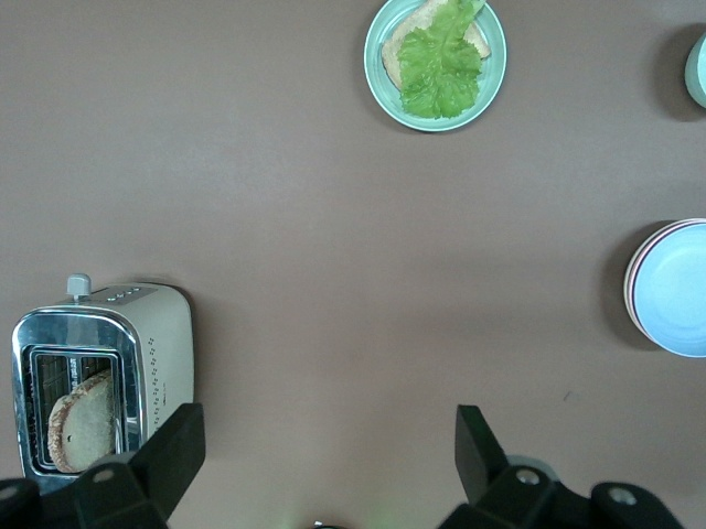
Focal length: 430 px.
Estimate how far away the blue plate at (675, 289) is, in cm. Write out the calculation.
Real size ≈ 17.5 cm
Edge pixels: (669, 235), (669, 349)
Apparent size = 349 - 235 = 114 px
Distance = focal length × real size / apparent size = 430 × 17.5 / 114 = 66.0 cm
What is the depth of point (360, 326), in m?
0.677
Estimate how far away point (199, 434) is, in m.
0.145
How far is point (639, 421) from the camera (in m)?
0.704
